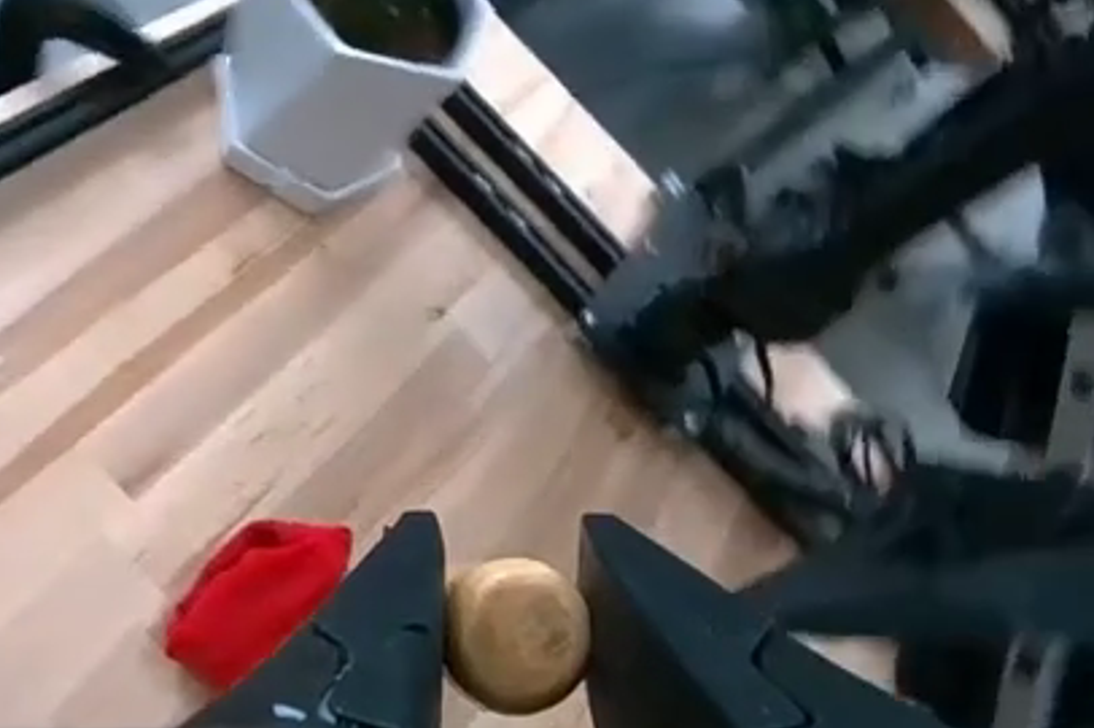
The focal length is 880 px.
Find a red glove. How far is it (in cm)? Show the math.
Pixel: (262, 589)
Edges: (185, 662), (320, 527)
Size in pixels = sqrt((320 - 185)**2 + (662 - 527)**2) = 191 px
True size ~ 9.1 cm
Distance from the camera = focal length * true size / size in pixels = 880 * 9.1 / 191 = 41.9 cm
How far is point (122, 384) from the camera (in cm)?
48.2
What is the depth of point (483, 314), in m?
0.63
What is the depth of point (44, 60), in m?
0.52
